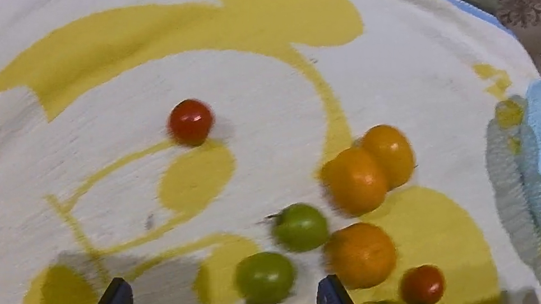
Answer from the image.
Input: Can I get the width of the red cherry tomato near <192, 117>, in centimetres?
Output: 2.7 cm
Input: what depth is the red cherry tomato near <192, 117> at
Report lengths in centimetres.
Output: 20.8 cm
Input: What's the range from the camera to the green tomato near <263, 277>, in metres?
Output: 0.175 m
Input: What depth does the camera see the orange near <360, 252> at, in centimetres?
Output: 17.8 cm
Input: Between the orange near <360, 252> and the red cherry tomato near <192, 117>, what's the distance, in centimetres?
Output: 12.7 cm
